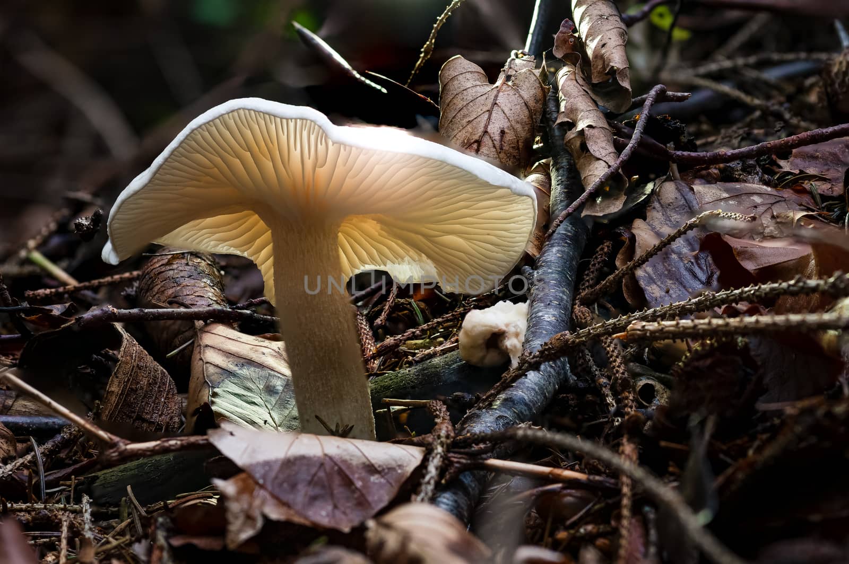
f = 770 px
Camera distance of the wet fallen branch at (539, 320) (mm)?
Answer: The range from the camera to the wet fallen branch at (539, 320) is 148 millimeters.
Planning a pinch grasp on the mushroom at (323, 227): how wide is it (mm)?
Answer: The estimated width of the mushroom at (323, 227) is 78 millimeters.
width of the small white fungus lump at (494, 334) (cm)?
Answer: In reality, the small white fungus lump at (494, 334) is 1.4 centimeters wide.
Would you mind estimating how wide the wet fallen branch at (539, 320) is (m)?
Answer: From the image, the width of the wet fallen branch at (539, 320) is estimated at 0.008 meters.
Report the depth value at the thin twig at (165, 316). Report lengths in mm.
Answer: The thin twig at (165, 316) appears at a camera distance of 162 millimeters.
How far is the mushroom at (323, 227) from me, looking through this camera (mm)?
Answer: Looking through the camera, the mushroom at (323, 227) is about 153 millimeters away.
